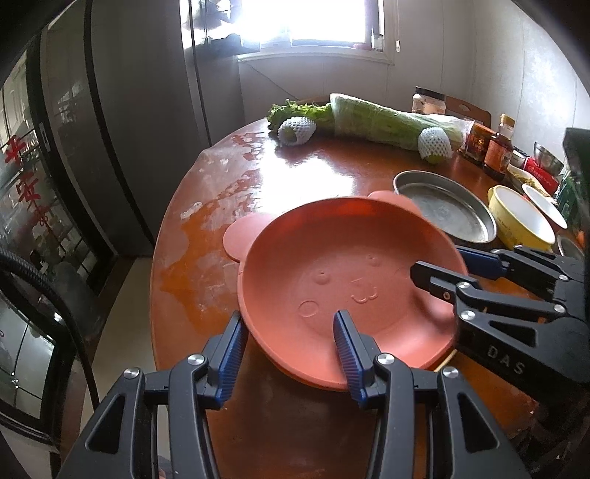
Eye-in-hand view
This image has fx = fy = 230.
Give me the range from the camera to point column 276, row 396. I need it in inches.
4.4in
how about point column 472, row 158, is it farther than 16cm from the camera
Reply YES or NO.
YES
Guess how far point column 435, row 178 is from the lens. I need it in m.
0.250m
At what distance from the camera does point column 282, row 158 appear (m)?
0.326m
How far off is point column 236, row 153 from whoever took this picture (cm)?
35.6cm
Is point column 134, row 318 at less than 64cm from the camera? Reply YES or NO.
NO
